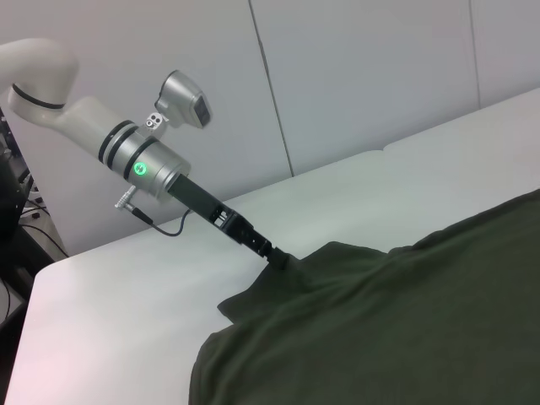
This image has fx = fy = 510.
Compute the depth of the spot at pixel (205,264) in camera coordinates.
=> About 0.672 m.
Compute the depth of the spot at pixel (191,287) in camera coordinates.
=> About 0.623 m.
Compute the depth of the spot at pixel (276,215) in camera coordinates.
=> About 0.756 m.
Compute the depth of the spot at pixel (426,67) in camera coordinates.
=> About 0.920 m.
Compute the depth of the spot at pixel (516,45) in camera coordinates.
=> About 0.958 m.
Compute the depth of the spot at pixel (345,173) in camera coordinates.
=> About 0.839 m.
